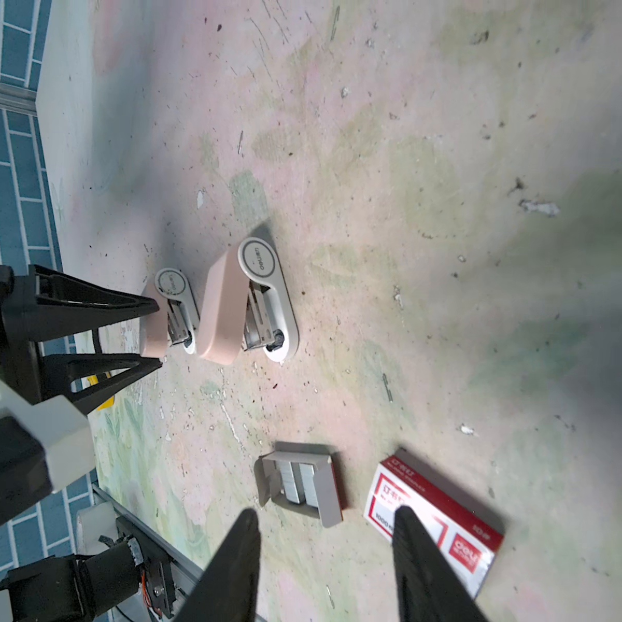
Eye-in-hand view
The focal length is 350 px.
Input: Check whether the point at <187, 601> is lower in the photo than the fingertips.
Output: yes
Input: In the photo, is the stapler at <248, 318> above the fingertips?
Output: yes
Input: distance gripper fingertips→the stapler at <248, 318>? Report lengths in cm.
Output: 11.9 centimeters
